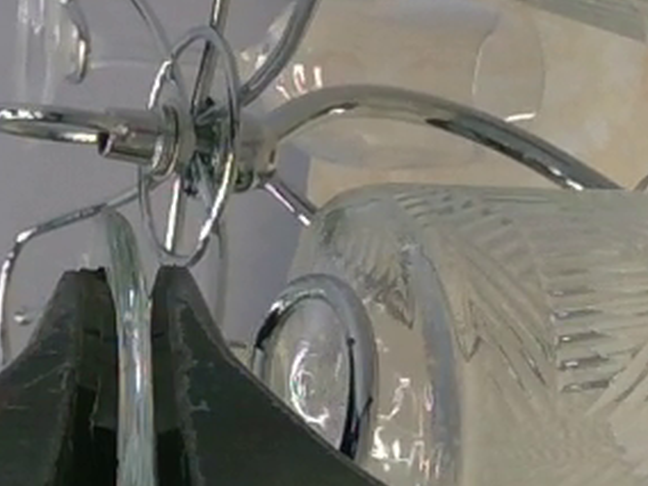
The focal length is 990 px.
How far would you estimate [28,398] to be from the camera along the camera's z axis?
9.2 centimetres

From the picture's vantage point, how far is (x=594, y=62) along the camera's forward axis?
58.4 cm

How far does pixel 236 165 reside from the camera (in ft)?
0.741

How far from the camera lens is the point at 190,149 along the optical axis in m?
0.224

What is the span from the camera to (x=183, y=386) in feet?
0.319

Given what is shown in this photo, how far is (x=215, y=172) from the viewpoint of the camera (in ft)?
0.744

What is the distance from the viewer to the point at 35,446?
81 millimetres
